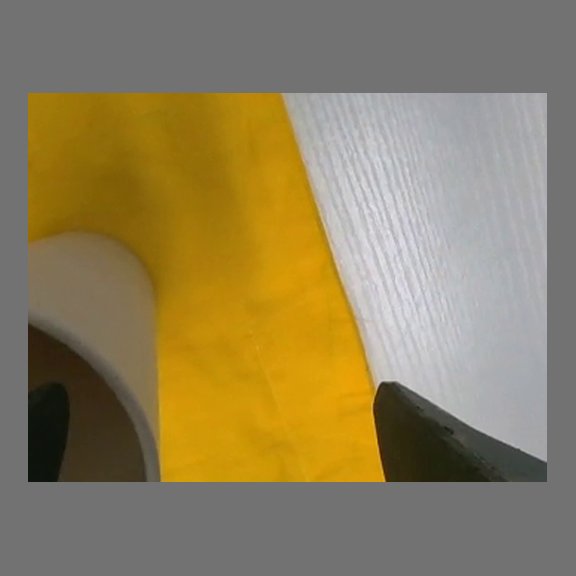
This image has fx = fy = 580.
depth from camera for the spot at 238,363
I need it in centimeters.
25.8 cm.
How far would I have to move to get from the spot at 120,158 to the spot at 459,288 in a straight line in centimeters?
15.3 cm.
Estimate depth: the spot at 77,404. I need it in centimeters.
20.8 cm.
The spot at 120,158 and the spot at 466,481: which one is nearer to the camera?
The spot at 466,481.
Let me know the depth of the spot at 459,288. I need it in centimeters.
26.1 cm.
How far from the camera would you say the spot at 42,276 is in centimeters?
14.1 cm.
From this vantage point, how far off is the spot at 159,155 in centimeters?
23.0 cm.
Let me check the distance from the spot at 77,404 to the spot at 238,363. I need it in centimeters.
7.5 cm.
